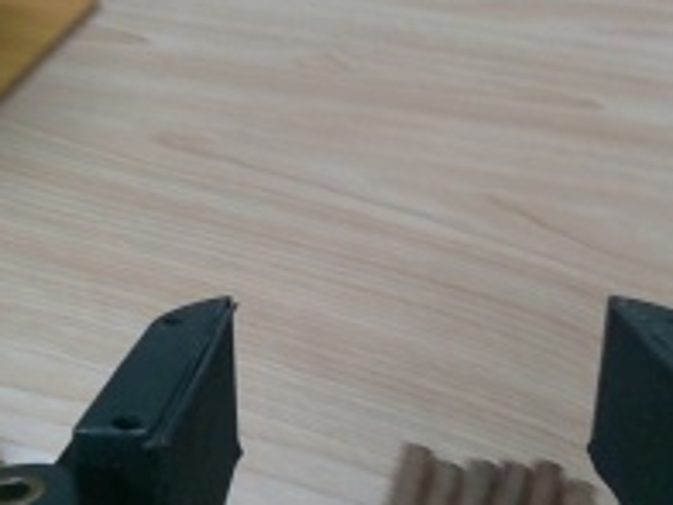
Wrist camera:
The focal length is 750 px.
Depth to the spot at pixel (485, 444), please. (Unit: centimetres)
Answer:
17.6
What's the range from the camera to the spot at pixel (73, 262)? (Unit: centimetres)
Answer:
22.5
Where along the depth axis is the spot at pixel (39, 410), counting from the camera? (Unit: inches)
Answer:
7.5
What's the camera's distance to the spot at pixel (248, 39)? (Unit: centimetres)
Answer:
30.2
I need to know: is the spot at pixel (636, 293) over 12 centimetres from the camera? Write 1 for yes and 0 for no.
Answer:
1
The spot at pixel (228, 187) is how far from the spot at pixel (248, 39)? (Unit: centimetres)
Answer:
8.6
